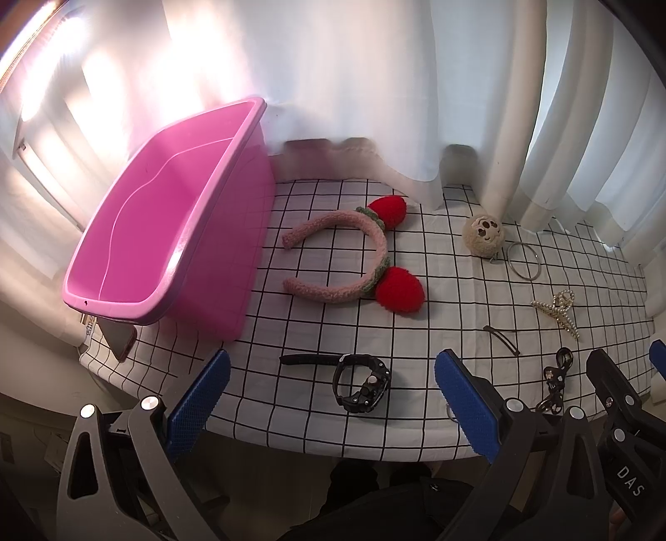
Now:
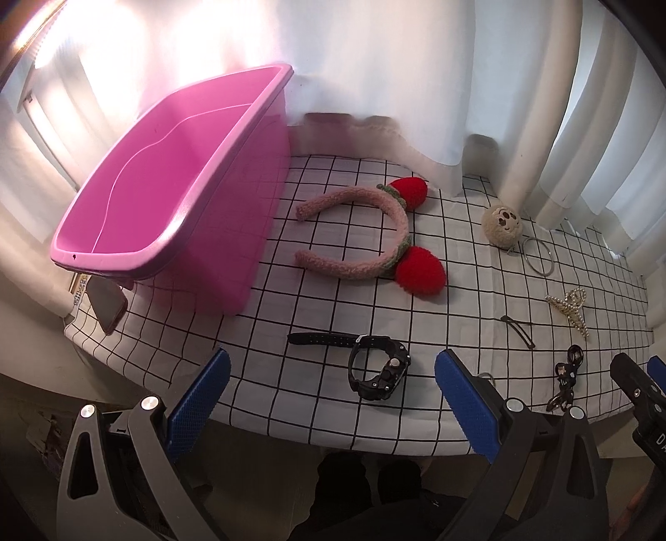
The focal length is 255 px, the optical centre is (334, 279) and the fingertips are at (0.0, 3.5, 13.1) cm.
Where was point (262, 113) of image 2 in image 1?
[242, 147]
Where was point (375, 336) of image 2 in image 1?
[357, 355]
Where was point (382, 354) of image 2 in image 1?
[366, 370]
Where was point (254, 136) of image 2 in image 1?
[237, 170]
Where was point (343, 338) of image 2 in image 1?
[329, 358]
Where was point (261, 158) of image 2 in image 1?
[246, 190]
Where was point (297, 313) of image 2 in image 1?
[288, 336]
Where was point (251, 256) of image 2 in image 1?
[244, 286]
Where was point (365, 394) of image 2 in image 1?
[349, 408]
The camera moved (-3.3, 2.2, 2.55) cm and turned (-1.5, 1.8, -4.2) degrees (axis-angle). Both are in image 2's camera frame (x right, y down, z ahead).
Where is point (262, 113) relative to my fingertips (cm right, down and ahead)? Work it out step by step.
Match in image 1: (242, 147)
Lens distortion: too large to triangulate
Estimated depth ~ 20.7 cm
Right of the camera ~ -7.2 cm
Down from the camera ~ -16.4 cm
Offset = (right, down, depth) - fingertips = (-7.2, -16.4, 20.7) - (0.0, 3.5, 13.1) = (-7.2, -19.9, 7.6) cm
If I closed now, would that point be between the fingertips? no
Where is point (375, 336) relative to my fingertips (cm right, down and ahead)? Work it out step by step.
Match in image 1: (357, 355)
Lens distortion: small
Corrected for the turn = (357, 355) rotated by (1.5, -1.8, 4.2) degrees = (343, 349)
Shift in x = 343 - 375 = -32 px
Pixels from centre = 343 - 334 = 9 px
Depth = (focal length * move right - pixels from centre * move ahead) / shift = (255 * (-3.3) - 9 * 2.55) / (-32) = (-841.5 - 22.95) / (-32) = -864.45 / (-32) = 27.0 cm
Right of the camera ~ 4.5 cm
Down from the camera ~ 6.2 cm
Offset = (right, down, depth) - fingertips = (4.5, 6.2, 27.0) - (0.0, 3.5, 13.1) = (4.5, 2.7, 13.9) cm
If I closed now, would that point be between the fingertips? no
